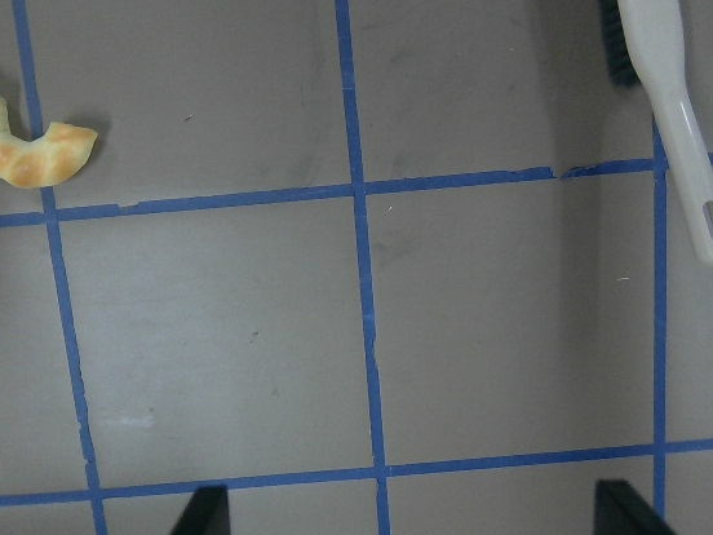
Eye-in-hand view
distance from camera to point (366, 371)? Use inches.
About 19 in from the camera.
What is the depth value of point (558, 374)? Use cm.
Depth: 49 cm.
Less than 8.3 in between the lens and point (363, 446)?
no
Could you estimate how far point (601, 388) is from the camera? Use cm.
About 49 cm from the camera.
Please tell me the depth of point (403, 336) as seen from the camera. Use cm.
It's 49 cm away.
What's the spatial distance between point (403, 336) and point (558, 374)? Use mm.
~133 mm
